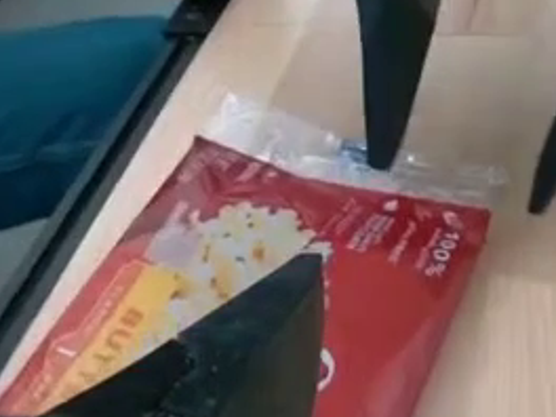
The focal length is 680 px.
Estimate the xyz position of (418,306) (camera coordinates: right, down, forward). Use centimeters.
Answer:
(3.6, 2.5, 17.3)

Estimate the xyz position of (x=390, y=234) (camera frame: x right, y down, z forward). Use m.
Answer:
(0.032, 0.007, 0.188)

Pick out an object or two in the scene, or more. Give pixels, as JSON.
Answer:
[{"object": "bag", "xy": [241, 285]}]

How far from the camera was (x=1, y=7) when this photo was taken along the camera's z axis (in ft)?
6.240

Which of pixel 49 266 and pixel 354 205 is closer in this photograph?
pixel 354 205

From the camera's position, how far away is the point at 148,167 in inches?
9.81

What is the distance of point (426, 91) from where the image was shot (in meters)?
0.228

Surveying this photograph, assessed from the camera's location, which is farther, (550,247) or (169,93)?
(169,93)

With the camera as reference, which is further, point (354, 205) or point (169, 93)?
point (169, 93)

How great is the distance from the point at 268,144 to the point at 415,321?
0.090m

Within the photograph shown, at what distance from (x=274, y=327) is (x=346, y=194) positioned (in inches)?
4.95

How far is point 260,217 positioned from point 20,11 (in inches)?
73.30

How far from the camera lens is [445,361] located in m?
0.170

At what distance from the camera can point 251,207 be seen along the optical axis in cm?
20.4

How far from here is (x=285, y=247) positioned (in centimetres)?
19.2

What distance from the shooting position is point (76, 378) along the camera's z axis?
0.610ft

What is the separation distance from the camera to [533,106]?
20.9 centimetres

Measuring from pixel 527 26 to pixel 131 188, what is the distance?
0.151 meters
